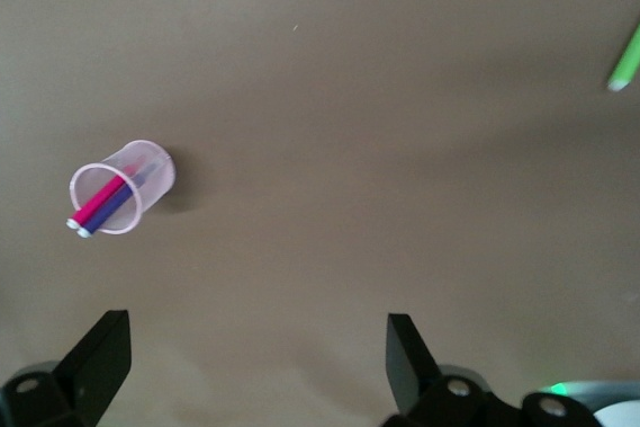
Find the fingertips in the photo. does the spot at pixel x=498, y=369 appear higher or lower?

lower

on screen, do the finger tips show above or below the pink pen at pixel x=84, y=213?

below

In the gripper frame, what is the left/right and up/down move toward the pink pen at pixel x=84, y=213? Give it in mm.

left by 226, then down by 37

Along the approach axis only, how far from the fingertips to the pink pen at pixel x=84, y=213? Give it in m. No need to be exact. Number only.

0.34

